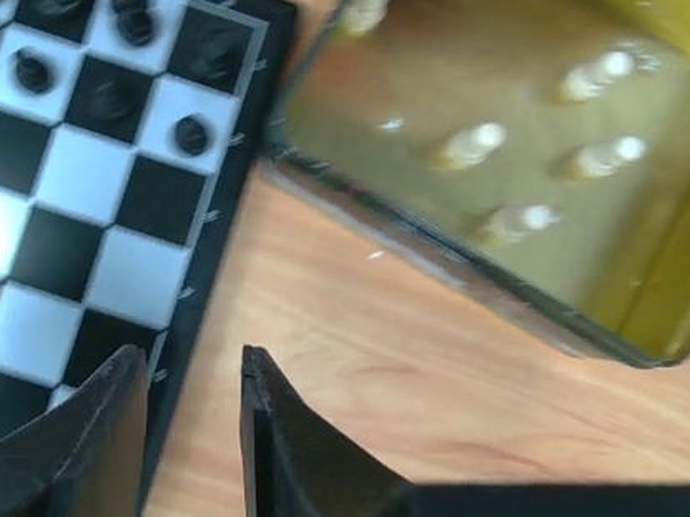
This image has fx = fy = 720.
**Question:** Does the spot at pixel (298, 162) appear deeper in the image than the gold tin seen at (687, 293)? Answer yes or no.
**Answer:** No

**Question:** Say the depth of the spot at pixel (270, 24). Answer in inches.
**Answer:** Around 11.2 inches.

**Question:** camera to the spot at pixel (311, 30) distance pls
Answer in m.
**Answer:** Approximately 0.306 meters.

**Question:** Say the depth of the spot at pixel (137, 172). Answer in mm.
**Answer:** It's 269 millimeters away.

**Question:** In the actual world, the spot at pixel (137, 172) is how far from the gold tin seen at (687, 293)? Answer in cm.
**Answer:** Best guess: 21.4 centimeters.

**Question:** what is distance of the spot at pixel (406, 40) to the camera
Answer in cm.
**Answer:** It's about 31.3 centimeters away.

